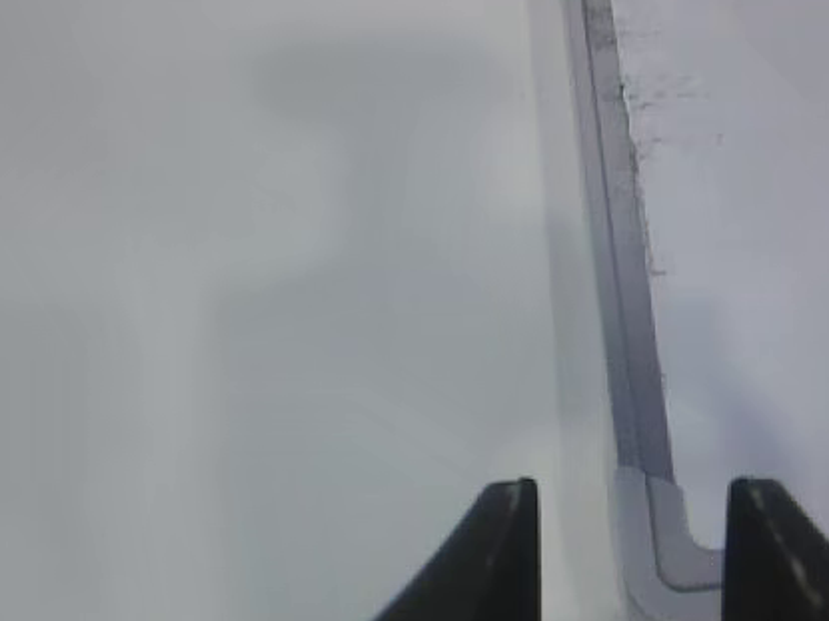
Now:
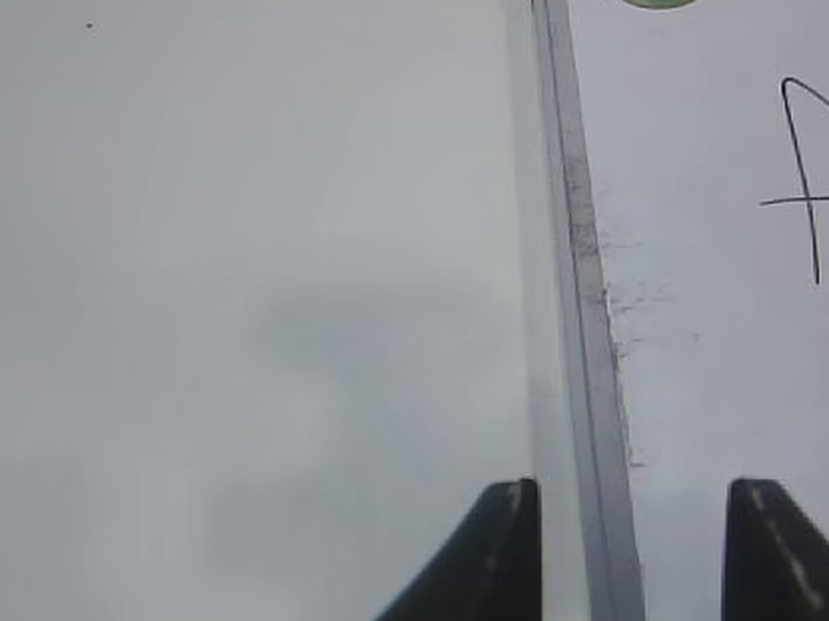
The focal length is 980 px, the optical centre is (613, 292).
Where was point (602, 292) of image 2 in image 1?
[619, 87]
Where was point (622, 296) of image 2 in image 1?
[641, 91]
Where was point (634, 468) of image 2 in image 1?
[654, 276]
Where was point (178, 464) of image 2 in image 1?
[191, 272]
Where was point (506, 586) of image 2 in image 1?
on the gripper
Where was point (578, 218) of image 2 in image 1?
[592, 2]
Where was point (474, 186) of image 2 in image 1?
out of view
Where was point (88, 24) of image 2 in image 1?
out of view
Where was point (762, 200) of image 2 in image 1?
out of view
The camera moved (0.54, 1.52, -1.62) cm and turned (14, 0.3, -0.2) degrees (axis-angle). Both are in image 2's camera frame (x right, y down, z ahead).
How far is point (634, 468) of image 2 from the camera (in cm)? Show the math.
Match in image 1: (654, 276)
Lens distortion: small
With the camera's turn undone = (654, 276) rotated by (-14, -0.3, 0.2) degrees = (649, 520)
Shift in y = 520 - 468 = 52 px
Pixels from centre = 520 - 292 = 228 px
Depth = (focal length * move down - pixels from centre * move ahead) / shift = (980 * 1.52 - 228 * (-1.62)) / 52 = (1489.6 - (-369.36)) / 52 = 1858.96 / 52 = 35.7 cm
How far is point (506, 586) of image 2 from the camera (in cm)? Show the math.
Match in image 1: it moves with the camera, so can't triangulate
Depth by eye ~ 9.1 cm
